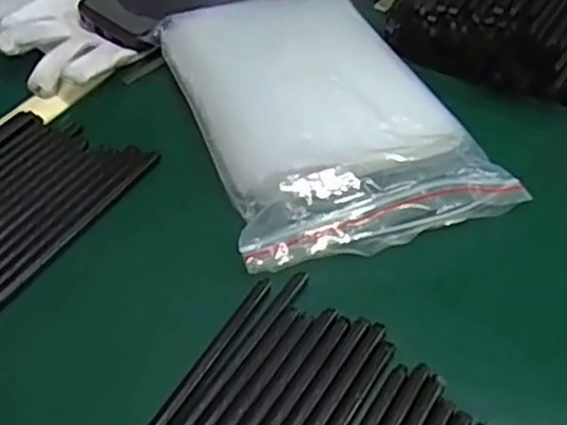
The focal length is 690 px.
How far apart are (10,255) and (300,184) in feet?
0.53

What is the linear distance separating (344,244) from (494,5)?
195 millimetres

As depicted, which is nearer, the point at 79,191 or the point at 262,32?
the point at 79,191

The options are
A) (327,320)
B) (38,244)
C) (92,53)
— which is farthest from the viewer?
(92,53)

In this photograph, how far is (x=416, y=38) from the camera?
1.541ft

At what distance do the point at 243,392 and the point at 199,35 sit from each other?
0.26m

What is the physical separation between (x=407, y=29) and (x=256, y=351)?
259 mm

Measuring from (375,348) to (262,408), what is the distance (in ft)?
0.20

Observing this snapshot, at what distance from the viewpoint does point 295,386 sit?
31.1 cm

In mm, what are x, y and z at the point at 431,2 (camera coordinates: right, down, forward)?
(98, -139, 463)

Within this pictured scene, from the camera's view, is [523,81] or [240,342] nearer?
[240,342]

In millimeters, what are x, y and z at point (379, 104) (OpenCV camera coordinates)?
(56, -64, 410)

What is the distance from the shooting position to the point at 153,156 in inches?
16.77

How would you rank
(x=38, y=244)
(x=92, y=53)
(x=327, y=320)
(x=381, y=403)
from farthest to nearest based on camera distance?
(x=92, y=53), (x=38, y=244), (x=327, y=320), (x=381, y=403)

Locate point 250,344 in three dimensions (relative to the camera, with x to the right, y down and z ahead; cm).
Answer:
(-1.5, 6.2, 32.8)

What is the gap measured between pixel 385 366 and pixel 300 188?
0.10m

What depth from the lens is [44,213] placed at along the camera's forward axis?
1.296 ft

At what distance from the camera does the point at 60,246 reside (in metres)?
0.38

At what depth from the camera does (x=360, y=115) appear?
0.40 meters

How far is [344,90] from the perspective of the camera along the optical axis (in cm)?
42.0

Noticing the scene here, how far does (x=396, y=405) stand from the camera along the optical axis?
11.98 inches

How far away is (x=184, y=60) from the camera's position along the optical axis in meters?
0.46

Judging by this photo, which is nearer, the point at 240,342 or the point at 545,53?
the point at 240,342
